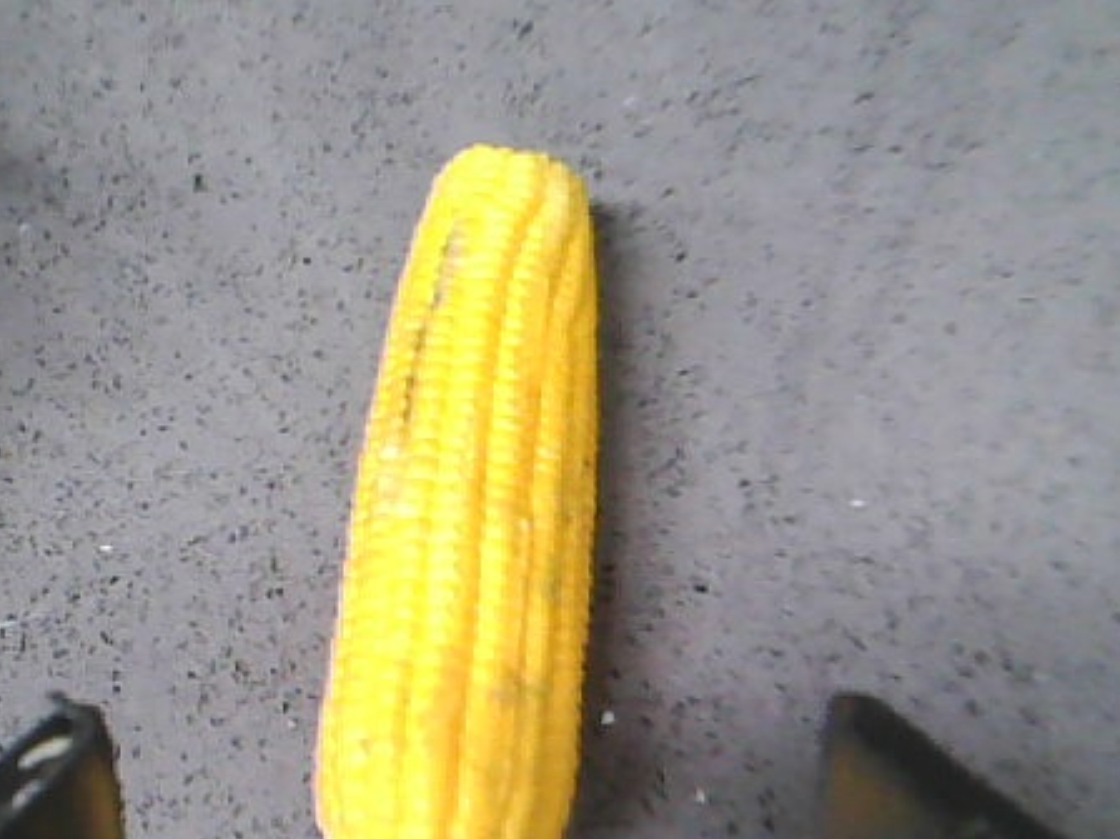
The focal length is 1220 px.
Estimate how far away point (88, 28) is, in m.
0.353
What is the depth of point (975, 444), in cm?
27.7
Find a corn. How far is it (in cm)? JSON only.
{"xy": [449, 717], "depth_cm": 21.9}
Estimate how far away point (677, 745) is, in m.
0.260
